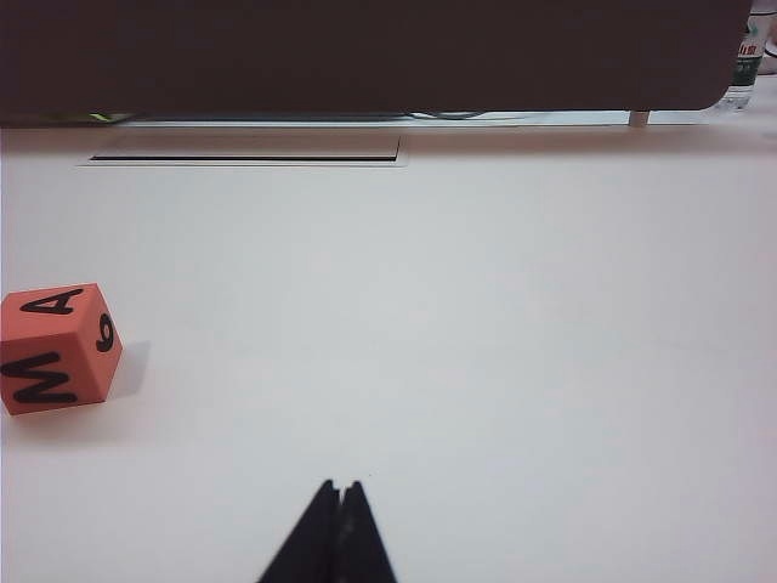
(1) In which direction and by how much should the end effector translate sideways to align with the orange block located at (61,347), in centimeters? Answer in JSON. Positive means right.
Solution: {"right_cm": -16.8}
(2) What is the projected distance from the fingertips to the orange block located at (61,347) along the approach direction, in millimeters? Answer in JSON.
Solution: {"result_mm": 165}
